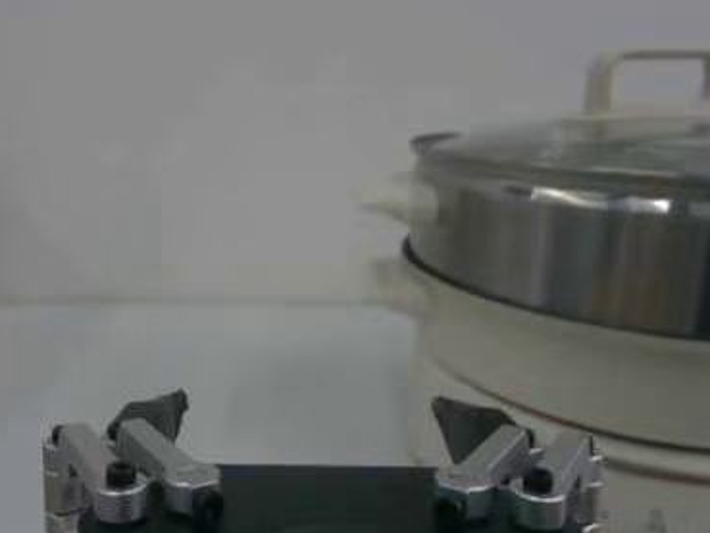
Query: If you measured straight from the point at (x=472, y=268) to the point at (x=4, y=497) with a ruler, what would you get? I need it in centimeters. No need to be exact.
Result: roughly 33 centimeters
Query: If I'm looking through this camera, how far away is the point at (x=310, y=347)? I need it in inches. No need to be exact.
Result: Roughly 25 inches from the viewpoint.
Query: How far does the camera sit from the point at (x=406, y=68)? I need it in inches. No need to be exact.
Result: Close to 27 inches.
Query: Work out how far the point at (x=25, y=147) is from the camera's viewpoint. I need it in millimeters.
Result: It's roughly 666 millimeters from the lens.
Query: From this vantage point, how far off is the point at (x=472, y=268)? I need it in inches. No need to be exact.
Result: Looks like 14 inches.
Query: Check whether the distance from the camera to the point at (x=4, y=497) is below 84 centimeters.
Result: Yes
